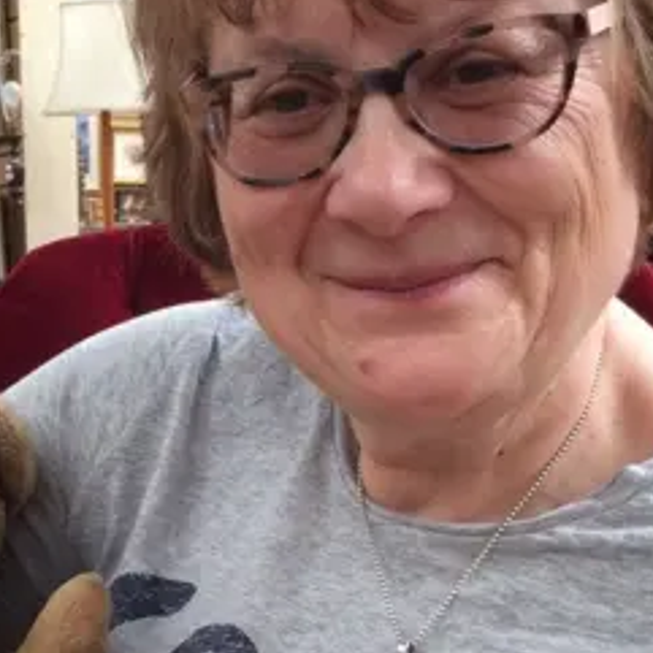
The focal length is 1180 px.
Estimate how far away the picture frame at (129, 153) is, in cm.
304.8
